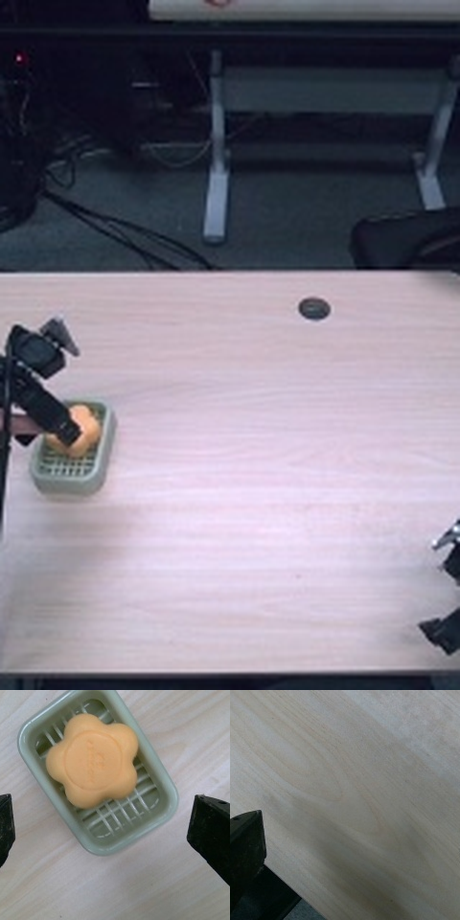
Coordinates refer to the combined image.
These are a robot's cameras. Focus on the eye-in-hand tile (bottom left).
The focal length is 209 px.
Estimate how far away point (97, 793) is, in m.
0.140
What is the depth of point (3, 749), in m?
0.191
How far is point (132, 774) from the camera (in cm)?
13.9
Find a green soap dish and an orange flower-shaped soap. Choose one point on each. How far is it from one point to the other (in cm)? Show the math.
Green soap dish: pixel (164, 784), depth ~ 15.5 cm
Orange flower-shaped soap: pixel (91, 760), depth ~ 13.5 cm
Offset across the image ~ 5.6 cm
Depth offset = 15.5 - 13.5 = 2.0 cm
Straight-line distance = sqrt(offset across the image**2 + depth offset**2) = sqrt(5.6**2 + 2.0**2) = 5.9 cm
